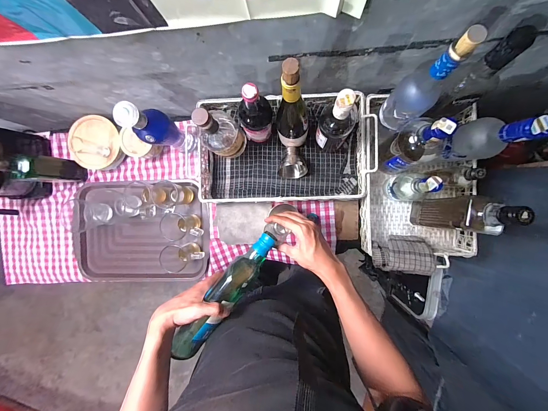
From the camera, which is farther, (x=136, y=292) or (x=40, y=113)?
(x=136, y=292)

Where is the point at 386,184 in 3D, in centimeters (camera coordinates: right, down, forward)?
(29.4, -5.6, 65.6)

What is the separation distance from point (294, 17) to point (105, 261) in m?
0.849

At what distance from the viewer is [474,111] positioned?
569 mm

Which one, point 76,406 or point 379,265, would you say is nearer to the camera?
point 379,265

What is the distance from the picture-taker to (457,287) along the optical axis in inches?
29.11

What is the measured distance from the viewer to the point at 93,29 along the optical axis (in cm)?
37.3

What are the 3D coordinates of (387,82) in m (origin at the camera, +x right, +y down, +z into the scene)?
(0.257, -0.277, 0.566)

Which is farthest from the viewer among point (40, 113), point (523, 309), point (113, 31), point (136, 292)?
point (136, 292)

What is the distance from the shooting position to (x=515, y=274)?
580 mm

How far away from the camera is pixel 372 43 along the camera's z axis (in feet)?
1.413

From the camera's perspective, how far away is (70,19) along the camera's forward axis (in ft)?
1.175

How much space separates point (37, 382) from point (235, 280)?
1.979 metres

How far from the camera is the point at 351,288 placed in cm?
45.5

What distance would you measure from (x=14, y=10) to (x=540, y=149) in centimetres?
120.6

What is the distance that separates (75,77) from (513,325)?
1.091 metres

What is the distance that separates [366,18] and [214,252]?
62.9 centimetres

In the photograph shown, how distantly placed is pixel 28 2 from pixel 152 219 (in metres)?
0.477

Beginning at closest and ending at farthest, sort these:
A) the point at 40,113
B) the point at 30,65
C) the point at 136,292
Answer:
the point at 30,65
the point at 40,113
the point at 136,292

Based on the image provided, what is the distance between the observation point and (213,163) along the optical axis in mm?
683

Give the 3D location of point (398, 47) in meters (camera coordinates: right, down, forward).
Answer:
(0.222, -0.283, 0.448)

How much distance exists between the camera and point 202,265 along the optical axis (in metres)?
0.747

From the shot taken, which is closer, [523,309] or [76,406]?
[523,309]
